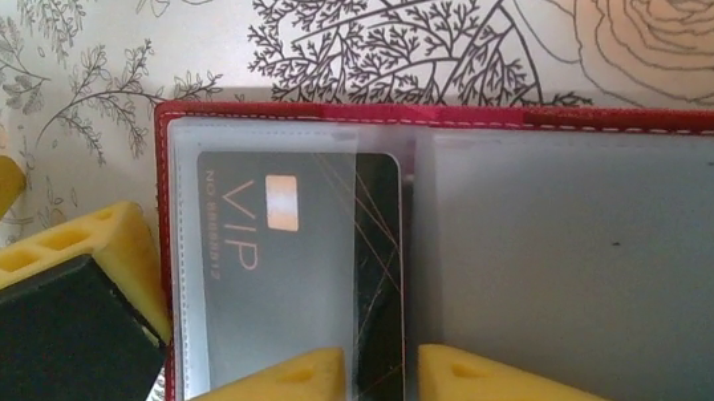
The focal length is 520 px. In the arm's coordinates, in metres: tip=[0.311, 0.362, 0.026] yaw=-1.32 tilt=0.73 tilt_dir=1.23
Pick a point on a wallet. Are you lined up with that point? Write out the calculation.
Wallet: at (603, 251)
Going straight down, the gripper lands at: (396, 361)
Error right in the picture: about 0.036 m
Error up in the picture: about 0.024 m
Picture right, in the arm's axes = (cos(yaw), sin(yaw)) = (cos(-1.32), sin(-1.32)) = (0.248, -0.969)
Picture up, in the arm's axes = (-sin(yaw), cos(yaw)) = (0.969, 0.248)
Move = error right * picture right + error up * picture up = 0.036 * (0.248, -0.969) + 0.024 * (0.969, 0.248) = (0.032, -0.029) m
New position = tip + move = (0.311, 0.362) + (0.032, -0.029) = (0.343, 0.333) m
Distance to move = sqrt(0.032^2 + (-0.029)^2) = 0.043 m
Lined up (within 0.02 m)? 0.043 >= 0.02, so no
